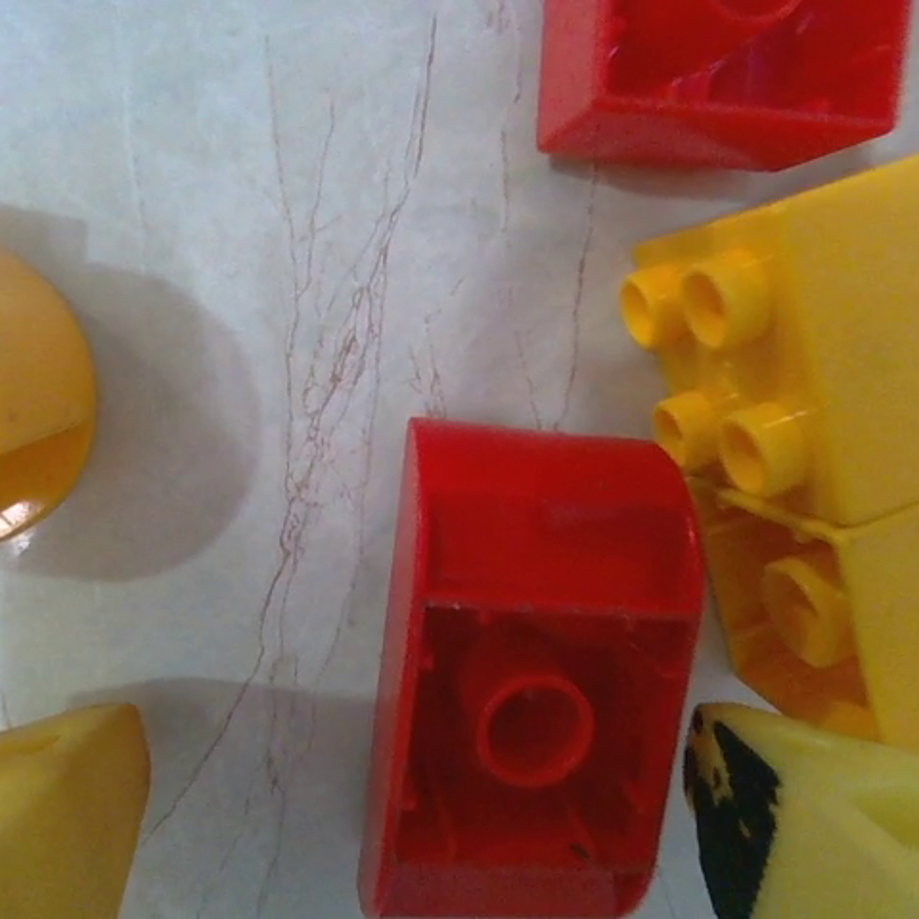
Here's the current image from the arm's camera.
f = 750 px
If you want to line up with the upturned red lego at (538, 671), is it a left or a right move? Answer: right
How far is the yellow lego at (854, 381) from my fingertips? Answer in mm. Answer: 63 millimeters
